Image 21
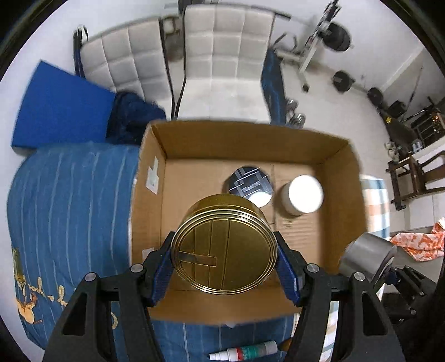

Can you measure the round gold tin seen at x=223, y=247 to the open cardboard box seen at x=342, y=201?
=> About 28.1cm
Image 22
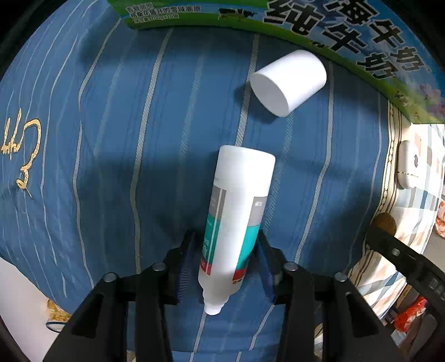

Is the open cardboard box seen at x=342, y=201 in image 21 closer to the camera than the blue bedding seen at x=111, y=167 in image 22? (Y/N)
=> N
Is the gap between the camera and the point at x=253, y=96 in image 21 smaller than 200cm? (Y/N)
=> Y
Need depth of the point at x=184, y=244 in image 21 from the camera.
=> About 9.1cm
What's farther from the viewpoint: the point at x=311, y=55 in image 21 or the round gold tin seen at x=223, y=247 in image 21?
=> The point at x=311, y=55 in image 21
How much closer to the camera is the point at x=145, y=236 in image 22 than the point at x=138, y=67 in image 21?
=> 40.8cm
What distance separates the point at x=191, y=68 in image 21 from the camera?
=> About 69.3cm
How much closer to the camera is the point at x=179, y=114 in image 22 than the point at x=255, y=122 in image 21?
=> 12.5cm
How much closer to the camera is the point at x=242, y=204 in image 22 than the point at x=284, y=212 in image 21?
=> 21.7cm
